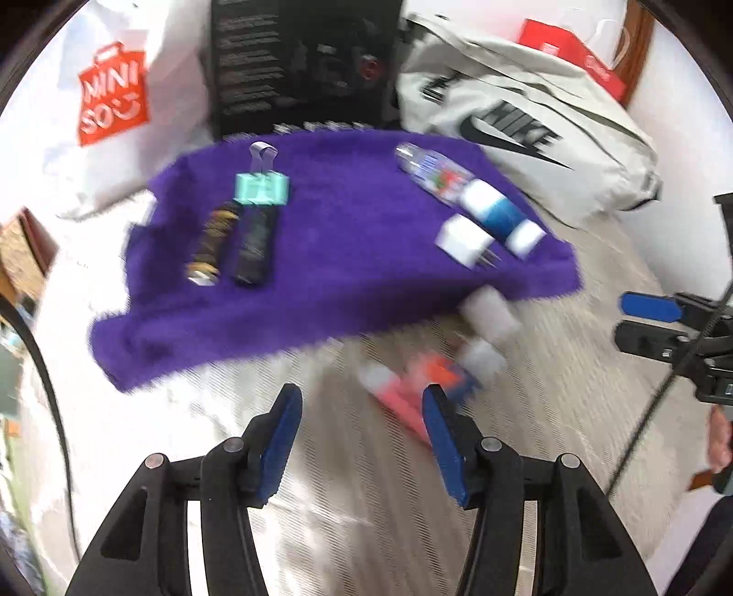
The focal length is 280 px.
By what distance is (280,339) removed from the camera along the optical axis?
0.149 meters

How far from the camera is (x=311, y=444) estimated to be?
138mm

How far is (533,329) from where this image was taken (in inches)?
7.60

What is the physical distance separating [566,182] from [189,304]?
1.295 ft

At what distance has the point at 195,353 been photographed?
137 millimetres

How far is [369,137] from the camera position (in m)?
0.255

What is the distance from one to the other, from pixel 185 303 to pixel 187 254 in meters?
0.058

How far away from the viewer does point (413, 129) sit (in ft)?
1.026

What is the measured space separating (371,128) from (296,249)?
0.775ft

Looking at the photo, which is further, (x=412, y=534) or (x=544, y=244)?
(x=544, y=244)

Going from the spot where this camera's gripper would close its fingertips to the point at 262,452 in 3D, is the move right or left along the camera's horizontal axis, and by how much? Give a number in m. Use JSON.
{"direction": "left", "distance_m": 0.029}

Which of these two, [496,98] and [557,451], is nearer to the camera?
[557,451]

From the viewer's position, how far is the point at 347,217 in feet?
0.725

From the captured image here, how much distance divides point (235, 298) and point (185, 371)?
57mm

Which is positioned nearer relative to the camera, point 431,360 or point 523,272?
point 431,360

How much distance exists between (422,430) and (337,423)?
0.046 metres

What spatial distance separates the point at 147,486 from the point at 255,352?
10.5 cm

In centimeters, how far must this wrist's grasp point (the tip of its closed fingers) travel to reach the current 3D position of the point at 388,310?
4.9

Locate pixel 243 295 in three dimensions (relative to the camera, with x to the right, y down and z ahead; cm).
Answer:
(-7.7, -1.5, 17.1)

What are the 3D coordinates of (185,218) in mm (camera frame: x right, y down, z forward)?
(-146, -82, 188)

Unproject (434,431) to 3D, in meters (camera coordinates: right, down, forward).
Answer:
(0.027, 0.042, 0.097)

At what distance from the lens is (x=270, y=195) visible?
0.702 ft

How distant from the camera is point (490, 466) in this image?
65 millimetres

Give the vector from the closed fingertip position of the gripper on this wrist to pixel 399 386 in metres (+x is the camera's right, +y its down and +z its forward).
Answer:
(0.020, 0.002, 0.017)

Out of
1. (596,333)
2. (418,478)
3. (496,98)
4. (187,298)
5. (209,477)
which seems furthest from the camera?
(496,98)

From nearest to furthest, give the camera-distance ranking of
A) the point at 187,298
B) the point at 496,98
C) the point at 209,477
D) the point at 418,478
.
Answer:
the point at 209,477 → the point at 418,478 → the point at 187,298 → the point at 496,98

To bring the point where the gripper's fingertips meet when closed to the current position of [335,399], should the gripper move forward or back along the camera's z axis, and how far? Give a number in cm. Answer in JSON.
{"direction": "forward", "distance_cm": 2.2}
